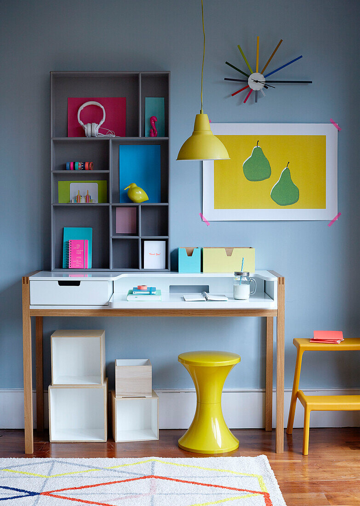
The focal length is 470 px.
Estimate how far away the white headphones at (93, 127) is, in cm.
294.3
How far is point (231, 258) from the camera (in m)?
2.926
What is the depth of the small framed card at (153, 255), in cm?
303.3
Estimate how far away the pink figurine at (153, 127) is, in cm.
297.3
